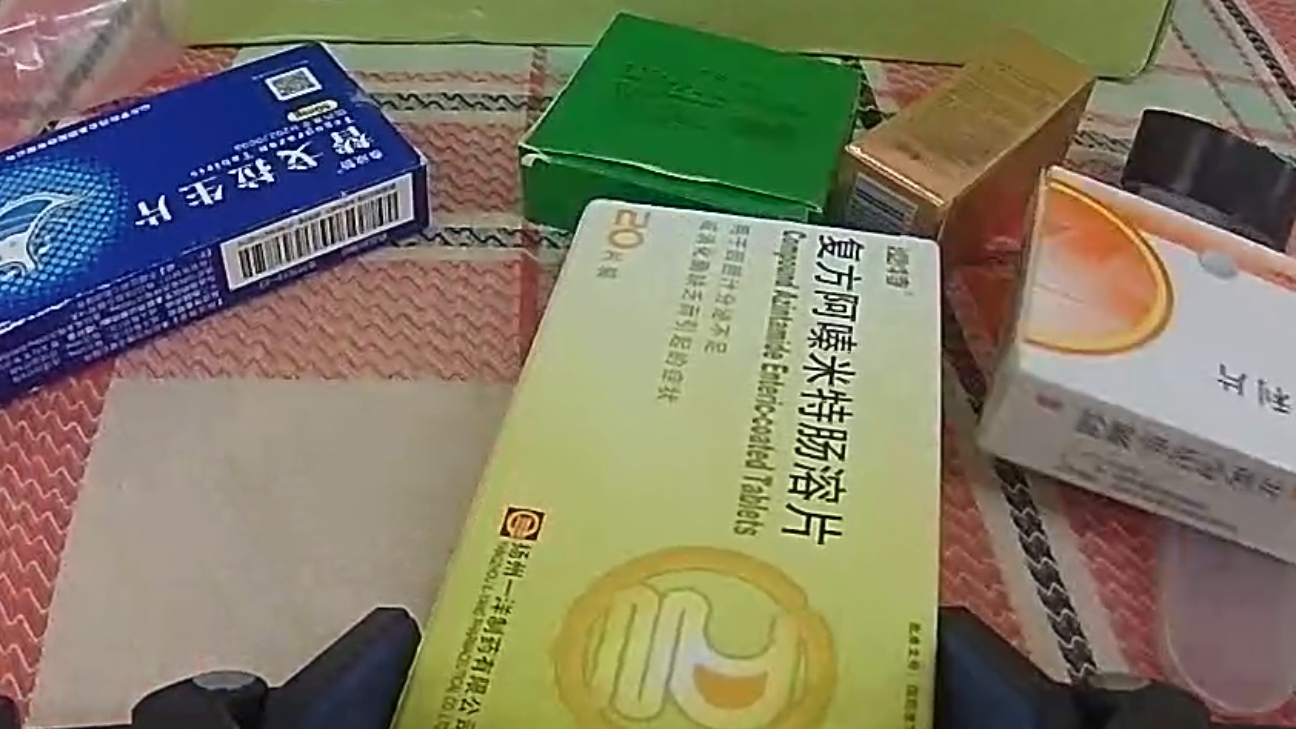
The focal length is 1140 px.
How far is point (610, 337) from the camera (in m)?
0.169
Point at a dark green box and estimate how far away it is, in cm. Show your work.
Location: (688, 123)
Edges: (533, 119), (833, 186)
Size in the image = √((833 - 533)² + (186 - 119)²) = 307 px
True size ≈ 6.3 cm
Distance = focal length · true size / size in the image = 1140 · 6.3 / 307 = 23.4 cm
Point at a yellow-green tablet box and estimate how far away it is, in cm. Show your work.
Location: (702, 542)
Edges: (467, 512), (939, 583)
Size in the image = √((939 - 467)² + (583 - 512)²) = 477 px
True size ≈ 6.1 cm
Distance = focal length · true size / size in the image = 1140 · 6.1 / 477 = 14.6 cm
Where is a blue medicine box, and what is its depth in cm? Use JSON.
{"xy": [148, 269], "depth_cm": 19.3}
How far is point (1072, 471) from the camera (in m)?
0.180
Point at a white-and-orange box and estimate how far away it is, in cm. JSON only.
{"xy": [1272, 400], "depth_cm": 17.5}
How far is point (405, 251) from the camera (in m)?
0.225
